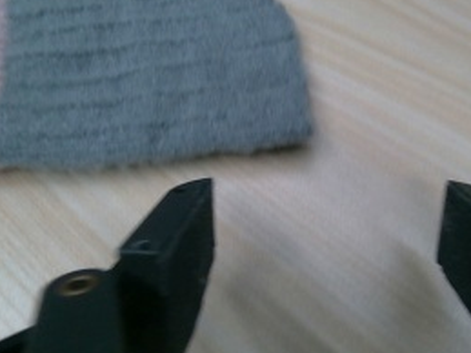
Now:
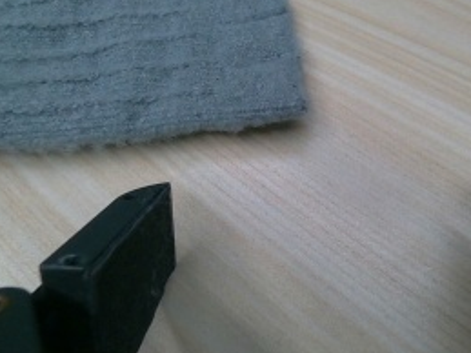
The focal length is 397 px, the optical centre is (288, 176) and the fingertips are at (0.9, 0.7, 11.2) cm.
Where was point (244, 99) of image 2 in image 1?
[255, 122]
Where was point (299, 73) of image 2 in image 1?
[305, 98]
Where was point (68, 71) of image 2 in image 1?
[94, 96]
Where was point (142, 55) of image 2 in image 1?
[161, 80]
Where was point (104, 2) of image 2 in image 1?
[125, 29]
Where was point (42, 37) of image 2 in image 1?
[70, 64]
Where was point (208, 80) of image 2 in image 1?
[221, 105]
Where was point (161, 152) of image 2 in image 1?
[179, 171]
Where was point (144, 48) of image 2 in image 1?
[163, 73]
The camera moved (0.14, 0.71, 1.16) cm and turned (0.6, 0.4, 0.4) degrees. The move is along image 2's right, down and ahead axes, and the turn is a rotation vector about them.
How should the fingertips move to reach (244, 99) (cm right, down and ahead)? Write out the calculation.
Match in image 1: (255, 122)
Lens distortion: small
With the camera's turn undone = (255, 122) rotated by (-0.6, -0.4, -0.4) degrees = (252, 126)
Disparity in y = 126 − 99 = 27 px
Pixels from centre = 126 − 176 = -50 px
Depth = (focal length × move down − pixels from centre × move ahead) / disparity = (397 × 0.71 − (-50) × 1.16) / 27 = (281.87 − (-58)) / 27 = 339.87 / 27 = 12.6 cm
Right of the camera = (x − centre x) × depth / focal length = (244 − 288) × 12.6 / 397 = -1.4 cm
Down from the camera = (y − centre y) × depth / focal length = (99 − 176) × 12.6 / 397 = -2.4 cm
Offset = (right, down, depth) − fingertips = (-1.4, -2.4, 12.6) − (0.9, 0.7, 11.2) = (-2.3, -3.1, 1.4) cm
Would the fingertips close on that exact spot? no
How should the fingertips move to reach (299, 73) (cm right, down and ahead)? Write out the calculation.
Match in image 1: (305, 98)
Lens distortion: small
With the camera's turn undone = (305, 98) rotated by (-0.6, -0.4, -0.4) degrees = (302, 102)
Disparity in y = 102 − 73 = 29 px
Pixels from centre = 102 − 176 = -74 px
Depth = (focal length × move down − pixels from centre × move ahead) / disparity = (397 × 0.71 − (-74) × 1.16) / 29 = (281.87 − (-85.84)) / 29 = 367.71 / 29 = 12.7 cm
Right of the camera = (x − centre x) × depth / focal length = (299 − 288) × 12.7 / 397 = 0.4 cm
Down from the camera = (y − centre y) × depth / focal length = (73 − 176) × 12.7 / 397 = -3.3 cm
Offset = (right, down, depth) − fingertips = (0.4, -3.3, 12.7) − (0.9, 0.7, 11.2) = (-0.5, -4.0, 1.5) cm
Would the fingertips close on that exact spot? no
